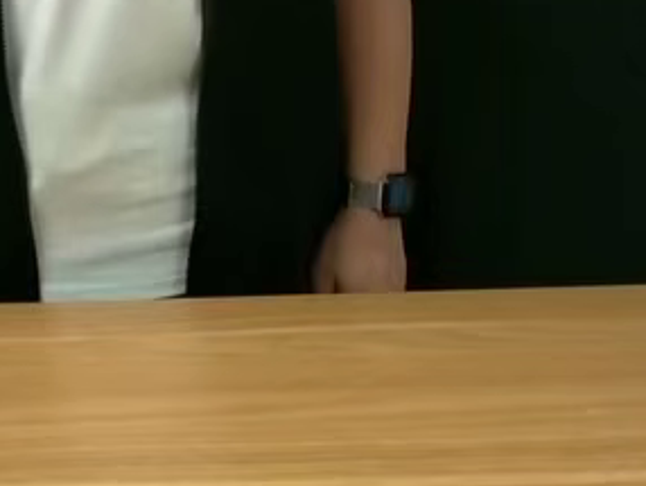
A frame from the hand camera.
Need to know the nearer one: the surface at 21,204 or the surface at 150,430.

It looks like the surface at 150,430 is nearer.

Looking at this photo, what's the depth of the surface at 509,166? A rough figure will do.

Maybe 92 cm.

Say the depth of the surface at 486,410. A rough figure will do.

The camera is 50 cm from the surface at 486,410.

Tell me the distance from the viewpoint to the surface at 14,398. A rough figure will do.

I'd estimate 51 cm.

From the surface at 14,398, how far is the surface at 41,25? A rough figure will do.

Best guess: 27 cm.

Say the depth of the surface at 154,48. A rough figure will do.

64 cm, roughly.

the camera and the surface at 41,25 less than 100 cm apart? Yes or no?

Yes

